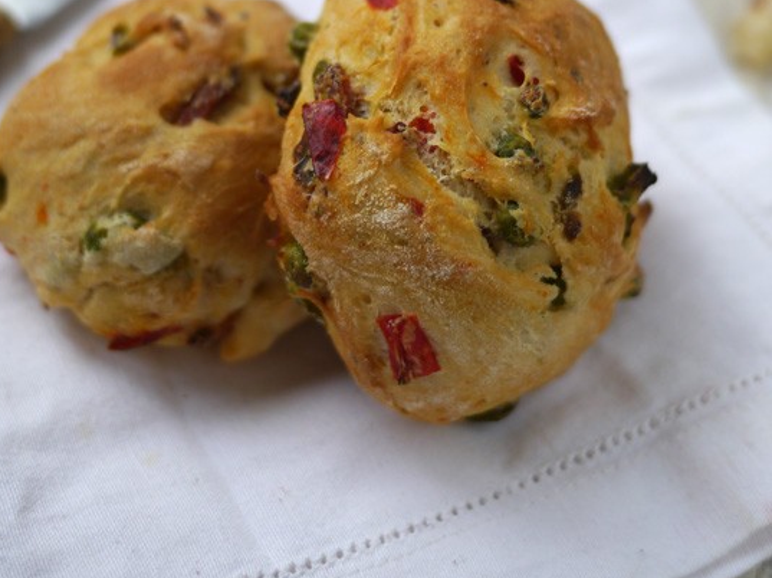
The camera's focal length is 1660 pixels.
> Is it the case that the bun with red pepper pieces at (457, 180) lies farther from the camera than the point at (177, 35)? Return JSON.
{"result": false}
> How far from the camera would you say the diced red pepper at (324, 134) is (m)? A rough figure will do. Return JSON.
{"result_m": 0.28}
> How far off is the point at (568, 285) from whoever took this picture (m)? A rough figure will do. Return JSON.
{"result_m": 0.28}
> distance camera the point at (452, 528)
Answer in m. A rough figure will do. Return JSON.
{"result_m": 0.30}
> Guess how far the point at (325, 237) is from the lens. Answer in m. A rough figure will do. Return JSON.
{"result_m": 0.28}
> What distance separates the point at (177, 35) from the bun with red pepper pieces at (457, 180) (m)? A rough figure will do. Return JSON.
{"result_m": 0.08}
